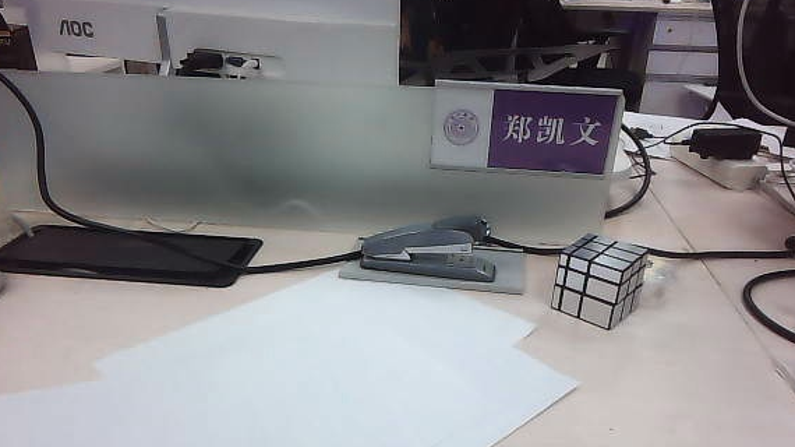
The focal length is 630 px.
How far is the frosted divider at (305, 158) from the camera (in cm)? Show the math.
Real size ≈ 16.1 cm
Opposite edges: (303, 228), (309, 84)
Size in the image = √((309 − 303)² + (228 − 84)²) = 144 px
Depth = focal length × real size / size in the image = 630 × 16.1 / 144 = 70.4 cm
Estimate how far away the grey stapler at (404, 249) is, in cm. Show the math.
Real size ≈ 10.9 cm
Opposite edges: (361, 249), (472, 249)
Size in the image = 472 − 361 = 111 px
Depth = focal length × real size / size in the image = 630 × 10.9 / 111 = 61.9 cm
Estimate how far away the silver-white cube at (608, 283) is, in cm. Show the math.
Real size ≈ 7.5 cm
Opposite edges: (557, 271), (640, 291)
Size in the image = √((640 − 557)² + (291 − 271)²) = 85 px
Depth = focal length × real size / size in the image = 630 × 7.5 / 85 = 55.6 cm
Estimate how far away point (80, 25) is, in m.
0.870
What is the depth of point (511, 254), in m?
0.664
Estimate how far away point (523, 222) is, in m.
0.691
